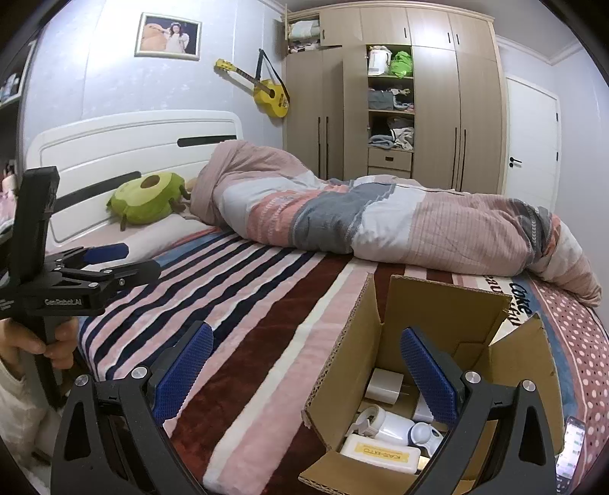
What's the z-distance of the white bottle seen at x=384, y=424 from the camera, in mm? 207 mm
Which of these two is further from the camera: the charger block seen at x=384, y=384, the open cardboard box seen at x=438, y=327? The charger block
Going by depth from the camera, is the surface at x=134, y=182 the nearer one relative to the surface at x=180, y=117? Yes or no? Yes
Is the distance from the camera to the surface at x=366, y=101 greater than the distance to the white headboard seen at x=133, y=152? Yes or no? Yes
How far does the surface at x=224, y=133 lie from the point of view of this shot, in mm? 1403 mm
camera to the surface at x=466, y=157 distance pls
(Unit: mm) 1502 mm
